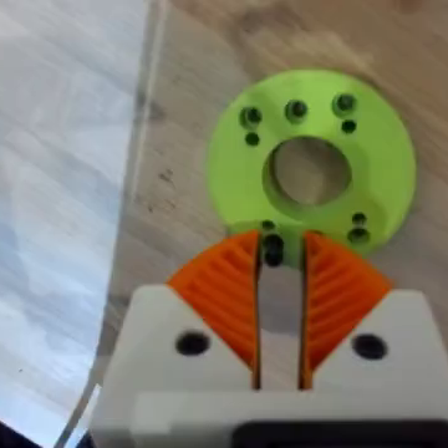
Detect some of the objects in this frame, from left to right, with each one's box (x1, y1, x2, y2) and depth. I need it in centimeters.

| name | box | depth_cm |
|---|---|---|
| lime green plastic ring | [208, 70, 416, 268] | 16.4 |
| black plastic part | [285, 100, 307, 121] | 16.9 |
| black plastic part | [336, 93, 356, 112] | 16.4 |

